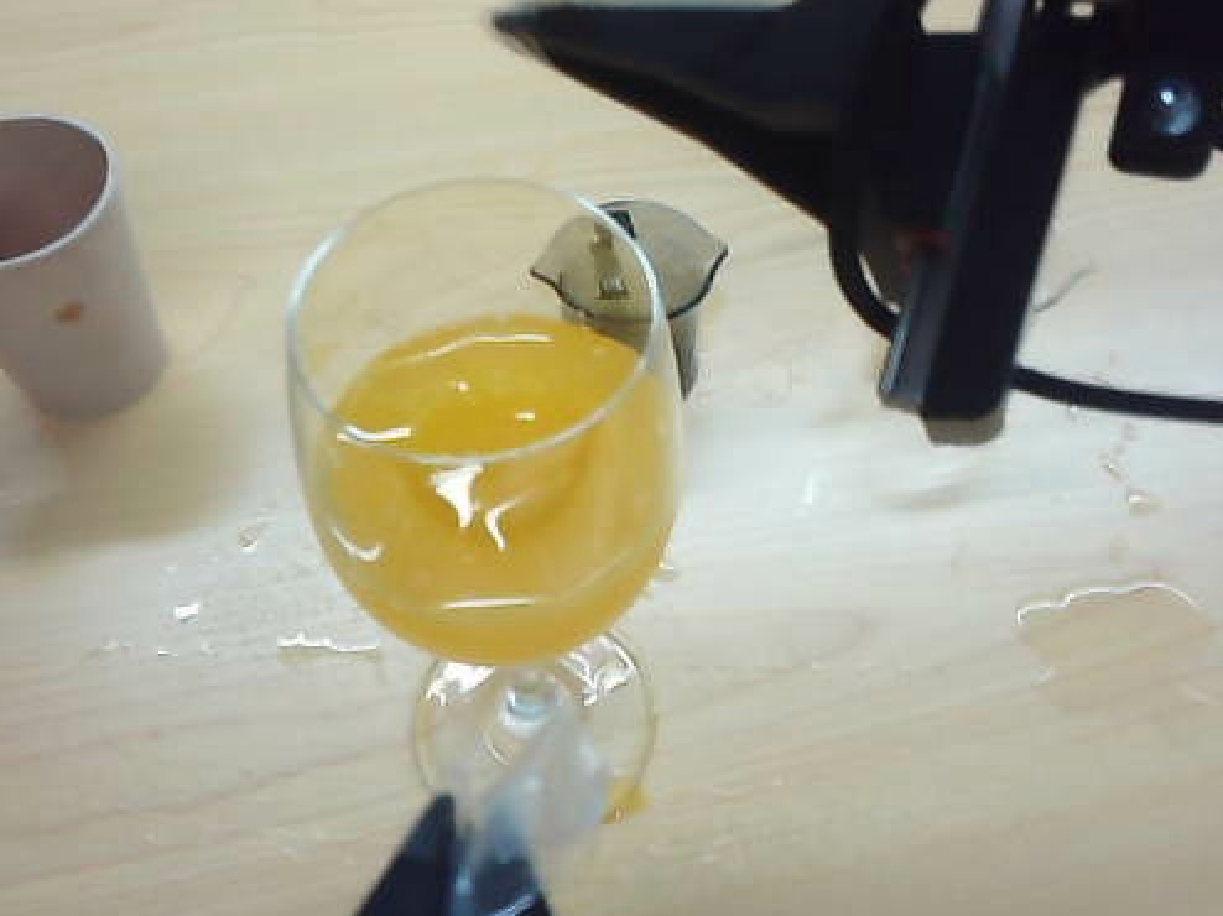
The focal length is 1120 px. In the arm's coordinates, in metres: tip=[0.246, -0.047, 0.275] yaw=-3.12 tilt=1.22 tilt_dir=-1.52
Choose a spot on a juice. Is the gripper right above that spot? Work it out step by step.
Juice: pixel (496, 513)
Where the gripper would land: below the image
Offset right in the image ~ -0.011 m
Offset up in the image ~ 0.083 m
Image right, in the arm's axes = (cos(yaw), sin(yaw)) = (cos(-3.12), sin(-3.12)) = (-1.000, -0.022)
Image up, in the arm's axes = (-sin(yaw), cos(yaw)) = (0.022, -1.000)
Move = offset right * image right + offset up * image up = -0.011 * (-1.000, -0.022) + 0.083 * (0.022, -1.000) = (0.013, -0.083) m
Goal = tip + move = (0.246, -0.047) + (0.013, -0.083) = (0.259, -0.130) m
Distance to move = sqrt(0.013**2 + (-0.083)**2) = 0.084 m
Lined up (within 0.02 m)? 0.084 >= 0.02, so no
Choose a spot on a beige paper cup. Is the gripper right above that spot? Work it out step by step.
Beige paper cup: pixel (45, 283)
Where the gripper would land: below the image
Offset right in the image ~ -0.173 m
Offset up in the image ~ 0.226 m
Image right, in the arm's axes = (cos(yaw), sin(yaw)) = (cos(-3.12), sin(-3.12)) = (-1.000, -0.022)
Image up, in the arm's axes = (-sin(yaw), cos(yaw)) = (0.022, -1.000)
Move = offset right * image right + offset up * image up = -0.173 * (-1.000, -0.022) + 0.226 * (0.022, -1.000) = (0.178, -0.222) m
Goal = tip + move = (0.246, -0.047) + (0.178, -0.222) = (0.424, -0.269) m
Distance to move = sqrt(0.178**2 + (-0.222)**2) = 0.285 m
Lined up (within 0.02 m)? 0.285 >= 0.02, so no
